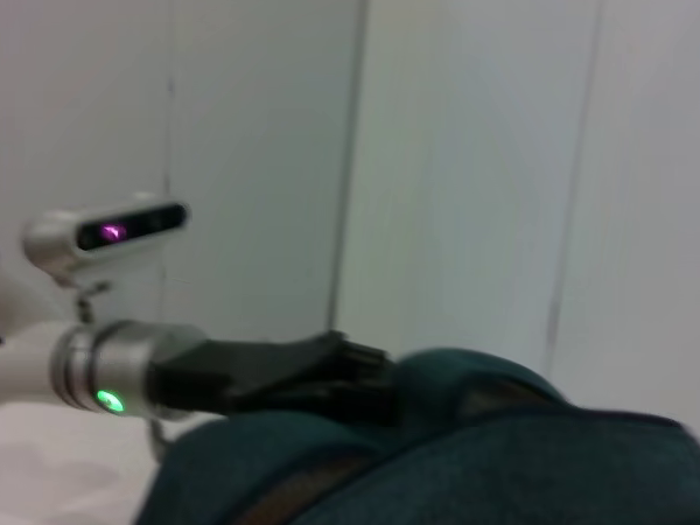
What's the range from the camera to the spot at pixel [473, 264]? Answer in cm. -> around 88cm
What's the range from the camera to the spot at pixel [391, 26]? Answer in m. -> around 1.15m
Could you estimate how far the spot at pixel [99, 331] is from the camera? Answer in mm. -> around 440mm
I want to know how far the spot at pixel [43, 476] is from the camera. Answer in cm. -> around 59cm
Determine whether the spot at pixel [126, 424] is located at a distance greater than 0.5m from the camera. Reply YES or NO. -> YES
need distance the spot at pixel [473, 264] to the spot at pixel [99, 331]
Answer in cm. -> around 54cm
